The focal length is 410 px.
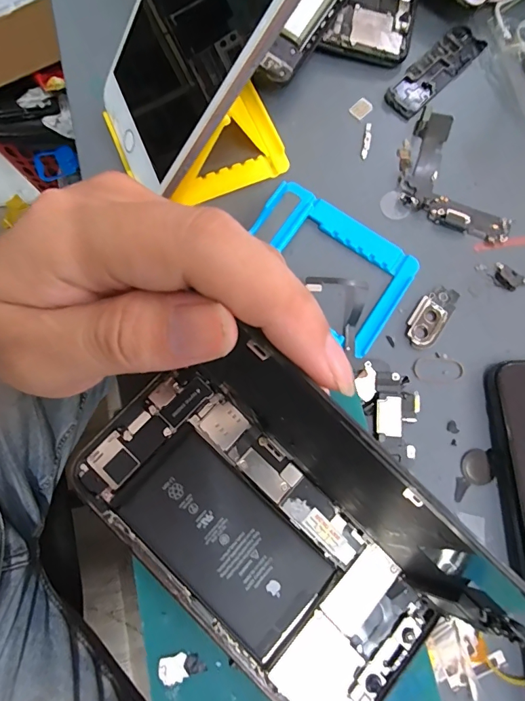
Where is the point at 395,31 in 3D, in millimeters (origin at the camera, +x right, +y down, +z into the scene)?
(77, -185, 237)

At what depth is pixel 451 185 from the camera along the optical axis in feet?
0.73

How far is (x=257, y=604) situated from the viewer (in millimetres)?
155

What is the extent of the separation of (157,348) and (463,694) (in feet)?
0.64

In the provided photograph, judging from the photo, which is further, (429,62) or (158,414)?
(429,62)

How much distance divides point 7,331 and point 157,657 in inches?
5.22

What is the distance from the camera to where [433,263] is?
8.40 inches

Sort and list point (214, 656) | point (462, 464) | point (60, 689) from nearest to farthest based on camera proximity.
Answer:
point (214, 656) → point (462, 464) → point (60, 689)

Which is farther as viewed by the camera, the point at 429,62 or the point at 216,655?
the point at 429,62

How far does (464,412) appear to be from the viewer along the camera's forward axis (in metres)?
0.20

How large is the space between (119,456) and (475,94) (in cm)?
27.3

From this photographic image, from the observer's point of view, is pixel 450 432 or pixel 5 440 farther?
pixel 5 440

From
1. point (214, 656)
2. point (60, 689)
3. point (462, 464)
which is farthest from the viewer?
point (60, 689)

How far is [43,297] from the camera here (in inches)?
4.68

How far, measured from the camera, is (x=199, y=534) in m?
0.16

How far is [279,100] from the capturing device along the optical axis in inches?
9.01

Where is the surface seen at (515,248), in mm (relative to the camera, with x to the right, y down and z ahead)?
(134, -54, 216)

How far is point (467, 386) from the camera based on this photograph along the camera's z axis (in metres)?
0.20

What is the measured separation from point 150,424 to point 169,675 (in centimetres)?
9.4

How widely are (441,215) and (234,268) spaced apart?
166 mm

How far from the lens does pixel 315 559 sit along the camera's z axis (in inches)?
6.30

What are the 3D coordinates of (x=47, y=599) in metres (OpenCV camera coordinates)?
(-0.228, 0.263, 0.432)

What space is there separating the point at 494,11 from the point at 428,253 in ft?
0.55
